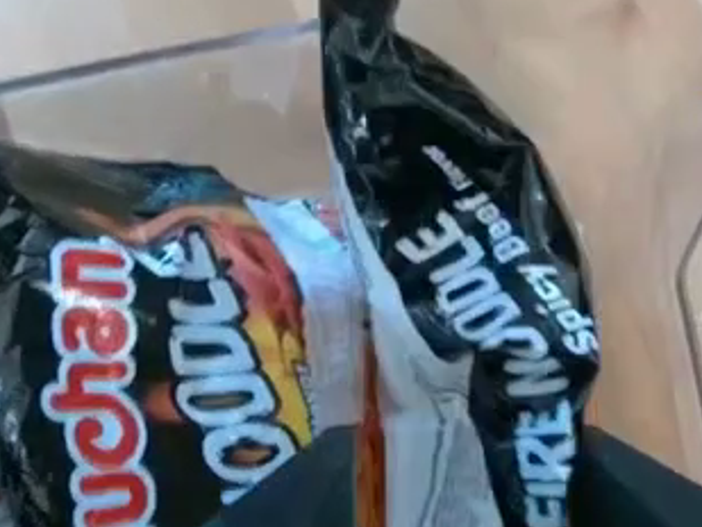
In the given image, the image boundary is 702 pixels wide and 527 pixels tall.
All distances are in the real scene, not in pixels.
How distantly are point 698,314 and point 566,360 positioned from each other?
13.2 centimetres

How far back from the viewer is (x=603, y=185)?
216 millimetres

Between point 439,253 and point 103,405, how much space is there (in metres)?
0.074

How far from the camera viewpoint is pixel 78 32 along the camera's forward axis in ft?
0.770

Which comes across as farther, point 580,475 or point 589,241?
point 589,241

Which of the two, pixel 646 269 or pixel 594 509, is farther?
pixel 646 269

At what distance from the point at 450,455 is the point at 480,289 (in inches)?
0.95

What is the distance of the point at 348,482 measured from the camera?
8.9 cm

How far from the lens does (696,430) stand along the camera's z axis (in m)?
0.205

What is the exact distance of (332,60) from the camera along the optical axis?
11.2 cm

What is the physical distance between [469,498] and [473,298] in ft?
0.093

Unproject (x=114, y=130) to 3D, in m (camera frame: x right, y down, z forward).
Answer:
(-0.071, -0.040, 0.230)

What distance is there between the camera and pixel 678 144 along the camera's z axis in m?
0.216

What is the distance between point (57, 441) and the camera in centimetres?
13.9

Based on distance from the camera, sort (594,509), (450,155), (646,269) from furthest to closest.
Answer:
(646,269), (450,155), (594,509)

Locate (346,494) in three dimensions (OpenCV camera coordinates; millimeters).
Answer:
(-1, 28, 87)

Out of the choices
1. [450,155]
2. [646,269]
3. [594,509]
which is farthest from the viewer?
[646,269]

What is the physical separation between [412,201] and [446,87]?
19 mm

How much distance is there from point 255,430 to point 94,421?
0.030 metres

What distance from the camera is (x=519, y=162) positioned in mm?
110

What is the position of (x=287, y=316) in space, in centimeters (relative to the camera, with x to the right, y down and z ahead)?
(-1.3, 1.1, 15.3)

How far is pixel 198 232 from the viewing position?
15.4cm

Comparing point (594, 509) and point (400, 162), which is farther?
point (400, 162)
